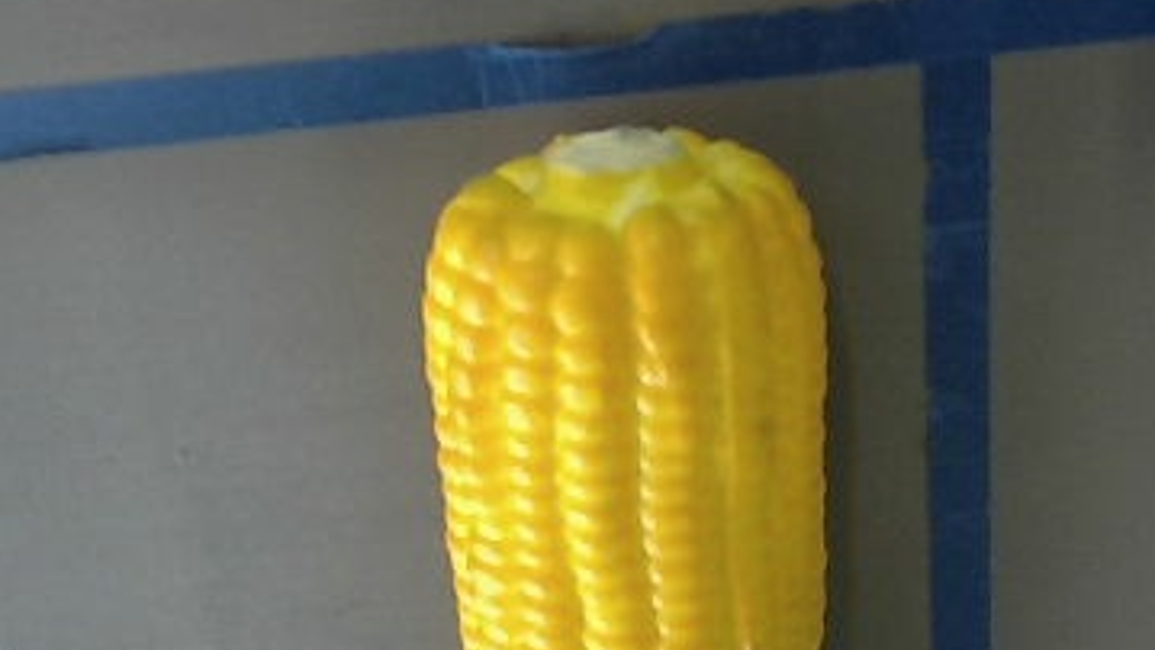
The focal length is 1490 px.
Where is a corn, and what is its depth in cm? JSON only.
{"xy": [622, 281], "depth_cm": 17.5}
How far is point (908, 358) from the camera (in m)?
0.23
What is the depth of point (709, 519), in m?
0.18
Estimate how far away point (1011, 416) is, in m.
0.23
